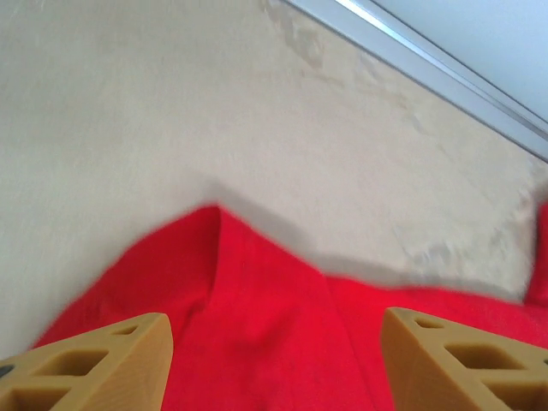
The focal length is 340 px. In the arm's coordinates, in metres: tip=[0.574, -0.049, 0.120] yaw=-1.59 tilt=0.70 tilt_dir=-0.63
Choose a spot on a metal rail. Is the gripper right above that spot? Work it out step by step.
Metal rail: pixel (445, 60)
Spot straight below the gripper: (203, 287)
Error right in the picture ~ 0.208 m
Error up in the picture ~ 0.176 m
Picture right, in the arm's axes = (cos(yaw), sin(yaw)) = (cos(-1.59), sin(-1.59)) = (-0.019, -1.000)
Picture up, in the arm's axes = (-sin(yaw), cos(yaw)) = (1.000, -0.019)
Move = error right * picture right + error up * picture up = 0.208 * (-0.019, -1.000) + 0.176 * (1.000, -0.019) = (0.172, -0.211) m
Goal = tip + move = (0.574, -0.049) + (0.172, -0.211) = (0.746, -0.260) m
Length of the move = sqrt(0.172**2 + (-0.211)**2) = 0.272 m
Lined up (within 0.02 m)? 0.272 >= 0.02, so no
